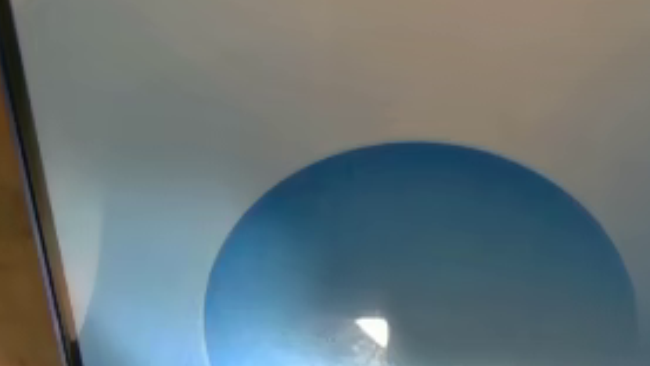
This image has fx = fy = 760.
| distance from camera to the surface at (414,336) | 7.7 cm |
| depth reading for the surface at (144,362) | 8.3 cm |
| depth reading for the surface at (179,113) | 7.2 cm |
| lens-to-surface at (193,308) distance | 8.0 cm |
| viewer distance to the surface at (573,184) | 6.9 cm |
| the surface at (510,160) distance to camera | 6.9 cm |
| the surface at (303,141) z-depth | 7.1 cm |
